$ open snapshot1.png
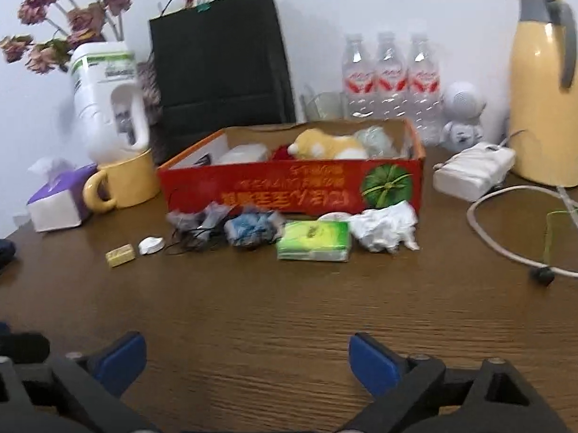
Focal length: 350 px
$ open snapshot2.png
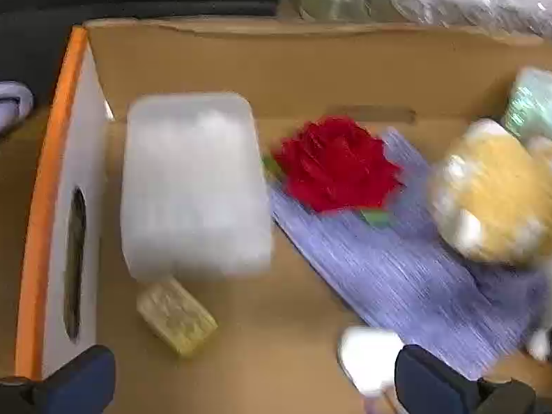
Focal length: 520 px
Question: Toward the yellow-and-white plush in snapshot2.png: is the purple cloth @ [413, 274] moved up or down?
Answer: up

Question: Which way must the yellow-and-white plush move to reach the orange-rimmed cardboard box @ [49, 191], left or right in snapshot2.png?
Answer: left

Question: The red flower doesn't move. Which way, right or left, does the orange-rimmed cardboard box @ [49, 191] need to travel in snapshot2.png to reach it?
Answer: right

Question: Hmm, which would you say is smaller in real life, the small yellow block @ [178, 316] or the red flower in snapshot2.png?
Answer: the small yellow block

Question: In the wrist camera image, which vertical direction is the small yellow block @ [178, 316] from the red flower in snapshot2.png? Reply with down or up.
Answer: down

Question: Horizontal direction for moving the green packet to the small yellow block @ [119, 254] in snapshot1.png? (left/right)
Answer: left

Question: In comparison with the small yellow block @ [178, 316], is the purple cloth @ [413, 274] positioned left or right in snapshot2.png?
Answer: right

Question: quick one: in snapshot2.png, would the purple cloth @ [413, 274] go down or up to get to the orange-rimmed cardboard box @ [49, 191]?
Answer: up

